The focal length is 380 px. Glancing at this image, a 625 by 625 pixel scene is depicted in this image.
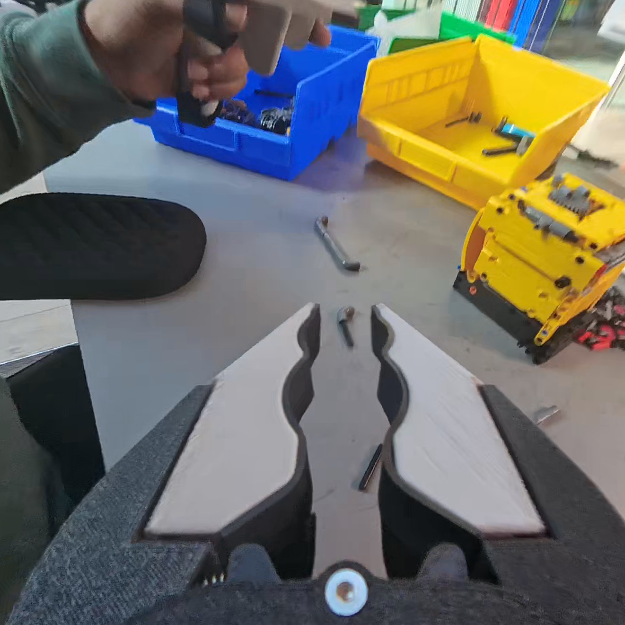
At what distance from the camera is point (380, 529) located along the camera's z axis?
19.6 cm

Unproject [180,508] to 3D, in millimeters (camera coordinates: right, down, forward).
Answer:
(-22, 35, 66)

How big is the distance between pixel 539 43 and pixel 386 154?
16.538ft

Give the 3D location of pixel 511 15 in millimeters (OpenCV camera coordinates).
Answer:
(2167, -3123, 4155)

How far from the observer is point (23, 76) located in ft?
0.99

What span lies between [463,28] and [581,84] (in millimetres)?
360

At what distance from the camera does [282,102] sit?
658mm

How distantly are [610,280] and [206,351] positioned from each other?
0.30 m

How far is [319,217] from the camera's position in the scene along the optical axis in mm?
408

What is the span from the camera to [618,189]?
1.714ft

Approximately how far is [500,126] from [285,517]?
69.4 centimetres

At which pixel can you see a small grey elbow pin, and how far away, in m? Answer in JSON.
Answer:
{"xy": [345, 323], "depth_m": 0.302}

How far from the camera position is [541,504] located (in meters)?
0.06

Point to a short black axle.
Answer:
(371, 466)

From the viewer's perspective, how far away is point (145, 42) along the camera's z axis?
0.29m

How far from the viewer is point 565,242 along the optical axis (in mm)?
232
